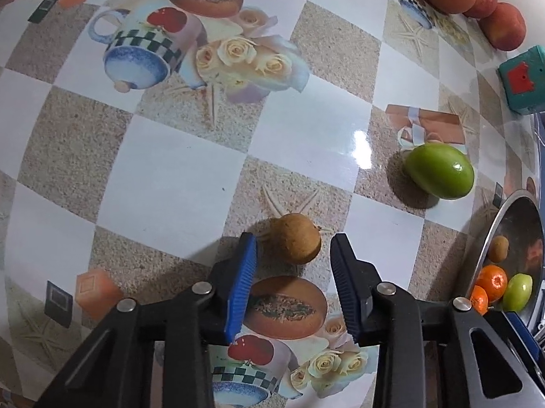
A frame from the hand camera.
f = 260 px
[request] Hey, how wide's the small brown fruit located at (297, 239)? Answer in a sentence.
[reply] The small brown fruit located at (297, 239) is roughly 0.020 metres across.
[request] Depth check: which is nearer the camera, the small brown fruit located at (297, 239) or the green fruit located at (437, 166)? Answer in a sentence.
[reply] Of the small brown fruit located at (297, 239) and the green fruit located at (437, 166), the lower depth value goes to the small brown fruit.
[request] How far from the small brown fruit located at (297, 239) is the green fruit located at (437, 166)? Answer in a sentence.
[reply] The small brown fruit located at (297, 239) lies at a distance from the green fruit located at (437, 166) of about 0.099 metres.
